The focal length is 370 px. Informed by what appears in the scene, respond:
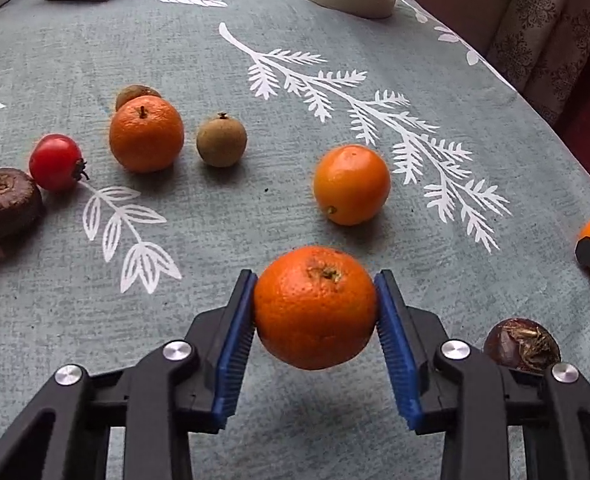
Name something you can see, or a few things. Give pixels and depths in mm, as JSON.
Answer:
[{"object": "stemmed orange", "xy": [316, 307], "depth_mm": 101}, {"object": "tablecloth", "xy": [209, 52], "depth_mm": 252}]

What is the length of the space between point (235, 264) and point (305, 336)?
7.0cm

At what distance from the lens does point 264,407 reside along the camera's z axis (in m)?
0.129

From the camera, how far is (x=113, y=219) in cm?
16.3

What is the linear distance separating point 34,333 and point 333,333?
12.1 centimetres

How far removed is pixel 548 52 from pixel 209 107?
908 mm

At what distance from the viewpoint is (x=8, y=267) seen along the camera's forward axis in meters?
0.136

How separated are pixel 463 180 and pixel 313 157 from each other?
10.3cm

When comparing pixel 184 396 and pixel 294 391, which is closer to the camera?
pixel 184 396

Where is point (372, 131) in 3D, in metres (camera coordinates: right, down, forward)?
(0.051, -0.072, 0.235)

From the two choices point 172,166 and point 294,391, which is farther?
point 172,166

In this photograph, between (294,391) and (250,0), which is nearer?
(294,391)

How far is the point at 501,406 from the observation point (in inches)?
2.33

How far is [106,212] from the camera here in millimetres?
164

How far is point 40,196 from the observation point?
0.497ft

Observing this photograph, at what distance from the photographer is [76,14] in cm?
25.8

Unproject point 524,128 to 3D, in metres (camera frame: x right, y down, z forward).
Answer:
(0.208, -0.096, 0.280)

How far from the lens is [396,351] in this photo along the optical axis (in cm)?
8.8
